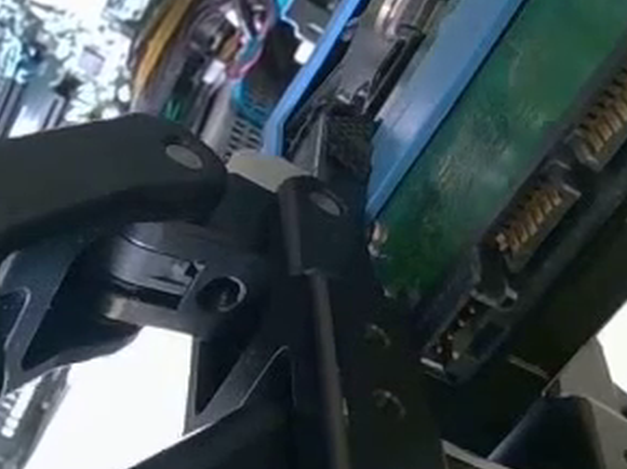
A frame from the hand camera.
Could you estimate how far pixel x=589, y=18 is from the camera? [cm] about 10.4 cm
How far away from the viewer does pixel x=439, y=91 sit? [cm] about 12.9 cm
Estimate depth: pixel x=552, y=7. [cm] about 11.2 cm
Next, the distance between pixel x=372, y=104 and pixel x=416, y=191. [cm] about 3.4 cm
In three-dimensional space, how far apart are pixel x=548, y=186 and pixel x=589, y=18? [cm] about 2.2 cm
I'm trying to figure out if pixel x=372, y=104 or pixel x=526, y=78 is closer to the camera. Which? pixel x=526, y=78
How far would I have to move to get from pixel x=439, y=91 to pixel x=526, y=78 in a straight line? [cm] about 1.9 cm
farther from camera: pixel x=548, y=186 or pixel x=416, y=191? pixel x=416, y=191
